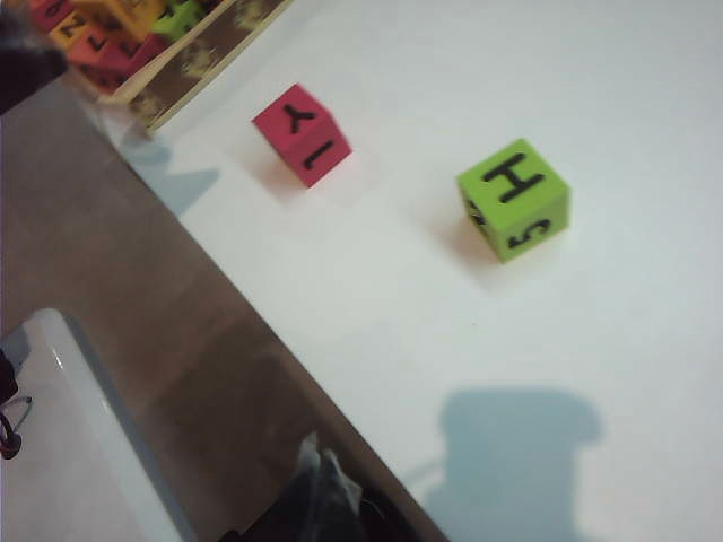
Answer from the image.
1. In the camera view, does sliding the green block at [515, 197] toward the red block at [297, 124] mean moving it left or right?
left
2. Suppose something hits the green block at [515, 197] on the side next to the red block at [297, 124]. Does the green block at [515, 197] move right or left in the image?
right
